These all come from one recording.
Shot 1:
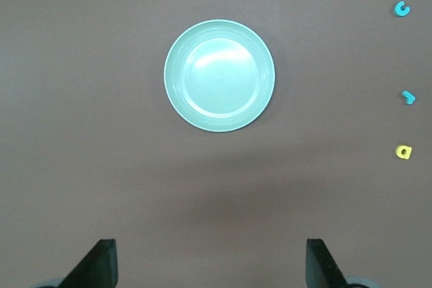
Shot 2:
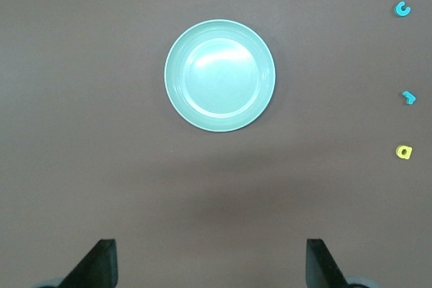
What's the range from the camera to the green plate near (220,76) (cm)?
58.5cm
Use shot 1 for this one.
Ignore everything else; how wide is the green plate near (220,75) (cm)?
19.7cm
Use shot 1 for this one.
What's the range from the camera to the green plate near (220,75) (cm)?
58.5cm
